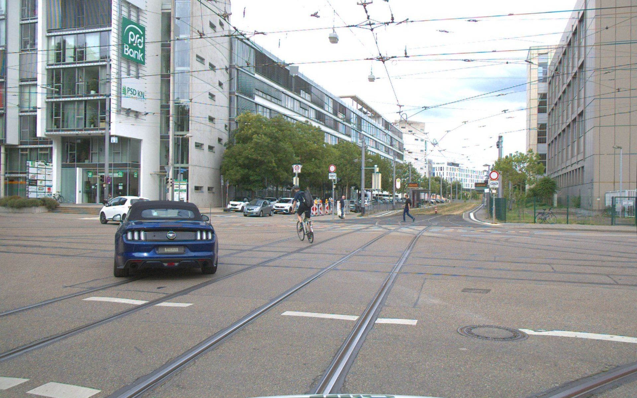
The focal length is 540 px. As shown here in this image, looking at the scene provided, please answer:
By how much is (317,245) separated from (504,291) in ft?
29.3

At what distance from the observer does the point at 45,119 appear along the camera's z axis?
178 feet

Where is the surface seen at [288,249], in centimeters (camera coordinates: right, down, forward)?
(-106, 153, 1603)

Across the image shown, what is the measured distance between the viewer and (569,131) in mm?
63857

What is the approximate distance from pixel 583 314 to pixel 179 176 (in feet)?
149

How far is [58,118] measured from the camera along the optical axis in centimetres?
5407

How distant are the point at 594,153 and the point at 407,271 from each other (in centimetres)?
4217

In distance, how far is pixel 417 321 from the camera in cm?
661

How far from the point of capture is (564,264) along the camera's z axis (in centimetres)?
1297

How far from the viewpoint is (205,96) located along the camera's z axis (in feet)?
188

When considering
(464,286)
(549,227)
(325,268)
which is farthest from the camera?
(549,227)

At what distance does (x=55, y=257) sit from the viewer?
13.4 meters

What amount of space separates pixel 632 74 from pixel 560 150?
27.2 metres

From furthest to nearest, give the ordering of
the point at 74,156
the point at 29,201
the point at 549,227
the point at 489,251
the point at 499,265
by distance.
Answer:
the point at 74,156 → the point at 29,201 → the point at 549,227 → the point at 489,251 → the point at 499,265

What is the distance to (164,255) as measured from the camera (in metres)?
9.09

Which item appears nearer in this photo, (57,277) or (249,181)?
(57,277)

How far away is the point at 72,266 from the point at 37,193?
39518 millimetres

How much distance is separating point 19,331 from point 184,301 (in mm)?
2330

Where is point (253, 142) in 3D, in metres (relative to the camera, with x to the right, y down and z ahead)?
(-7.32, -5.35, 56.26)

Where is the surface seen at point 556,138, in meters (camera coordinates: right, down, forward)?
(33.23, -7.78, 76.58)

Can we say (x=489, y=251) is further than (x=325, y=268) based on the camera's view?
Yes

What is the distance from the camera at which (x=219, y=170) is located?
62.1m

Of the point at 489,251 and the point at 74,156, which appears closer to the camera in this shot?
the point at 489,251
